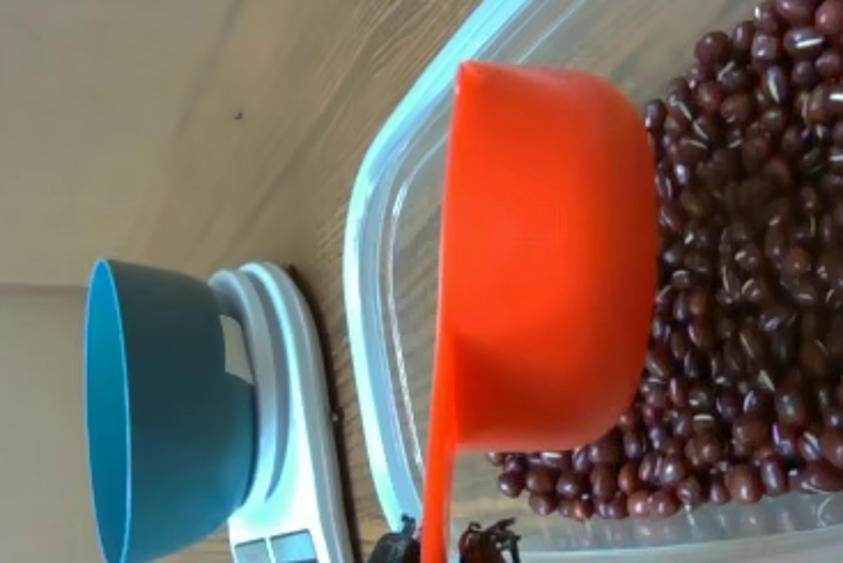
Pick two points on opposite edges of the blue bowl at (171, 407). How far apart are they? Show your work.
Physical size ≈ 13.9 cm
Edges: (169, 272), (169, 552)
Size in pixels = 552 - 272 = 280 px
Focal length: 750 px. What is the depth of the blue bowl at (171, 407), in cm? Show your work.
Depth = focal length · physical size / size in pixels = 750 · 13.9 / 280 = 37.2 cm
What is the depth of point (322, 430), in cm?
38.1
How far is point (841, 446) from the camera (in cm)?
12.7
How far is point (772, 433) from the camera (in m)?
0.143
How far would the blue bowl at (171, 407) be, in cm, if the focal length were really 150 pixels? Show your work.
Depth = focal length · physical size / size in pixels = 150 · 13.9 / 280 = 7.4 cm
